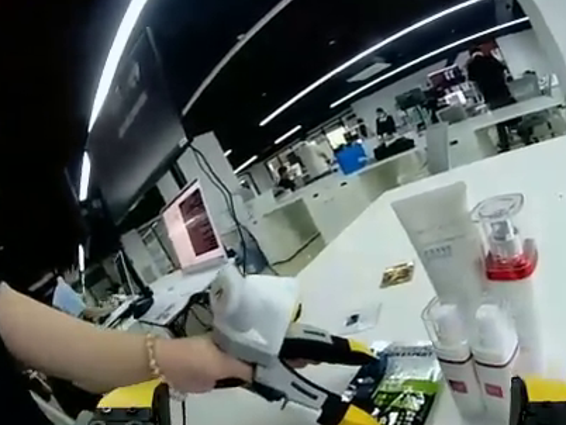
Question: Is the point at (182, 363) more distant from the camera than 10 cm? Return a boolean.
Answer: True

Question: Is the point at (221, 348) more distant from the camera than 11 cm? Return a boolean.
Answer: True

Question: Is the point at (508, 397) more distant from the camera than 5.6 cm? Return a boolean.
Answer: True

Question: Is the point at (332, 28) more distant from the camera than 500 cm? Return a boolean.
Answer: False

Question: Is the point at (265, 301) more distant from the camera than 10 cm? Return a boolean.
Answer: True

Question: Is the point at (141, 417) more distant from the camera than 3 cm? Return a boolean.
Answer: True

